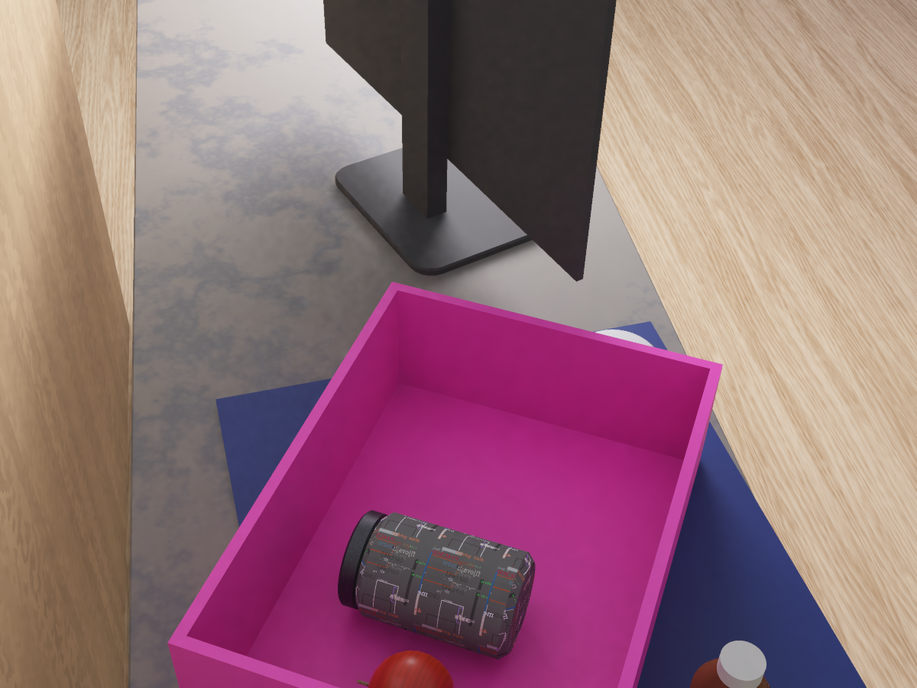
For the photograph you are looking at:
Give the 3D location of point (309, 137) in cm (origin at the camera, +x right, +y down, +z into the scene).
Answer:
(-18.2, -25.2, 145.8)

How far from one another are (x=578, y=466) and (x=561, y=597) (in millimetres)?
142

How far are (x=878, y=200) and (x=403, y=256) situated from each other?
1.889 m

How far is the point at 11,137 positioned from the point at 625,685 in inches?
42.04

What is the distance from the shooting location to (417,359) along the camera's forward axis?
3.657ft

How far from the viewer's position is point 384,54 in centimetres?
133.7

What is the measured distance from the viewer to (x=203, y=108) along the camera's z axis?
150.2 cm

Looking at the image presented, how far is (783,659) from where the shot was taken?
3.066ft

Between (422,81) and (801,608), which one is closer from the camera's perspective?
(801,608)

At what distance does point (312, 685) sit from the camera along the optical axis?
0.775 m

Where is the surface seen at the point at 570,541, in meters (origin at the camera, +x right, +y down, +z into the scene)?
(0.095, 0.167, 1.010)

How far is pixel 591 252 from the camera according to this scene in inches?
51.42

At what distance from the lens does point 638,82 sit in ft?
10.497

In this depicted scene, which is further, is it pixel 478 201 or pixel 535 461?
pixel 478 201

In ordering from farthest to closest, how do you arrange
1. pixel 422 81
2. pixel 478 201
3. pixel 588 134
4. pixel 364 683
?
pixel 478 201
pixel 422 81
pixel 588 134
pixel 364 683

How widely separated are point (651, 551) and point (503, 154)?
1.382ft

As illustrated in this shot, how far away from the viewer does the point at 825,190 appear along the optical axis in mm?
2856

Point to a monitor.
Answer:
(482, 117)
